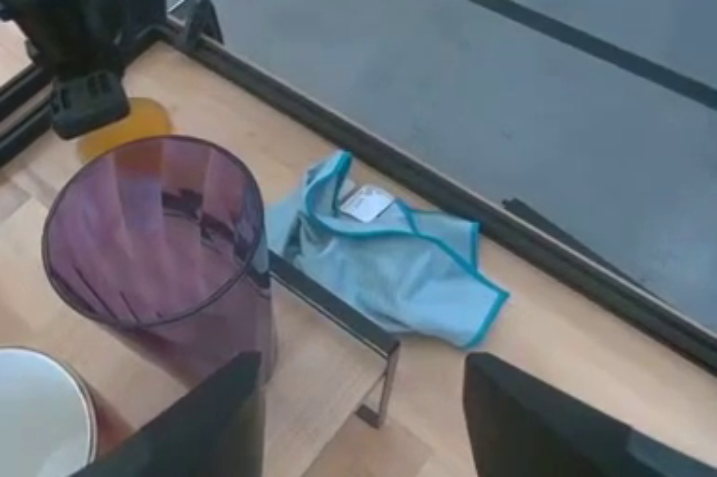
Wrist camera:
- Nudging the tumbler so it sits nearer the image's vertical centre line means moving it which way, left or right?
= right
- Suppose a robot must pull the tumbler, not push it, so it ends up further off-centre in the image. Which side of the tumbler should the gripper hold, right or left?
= left
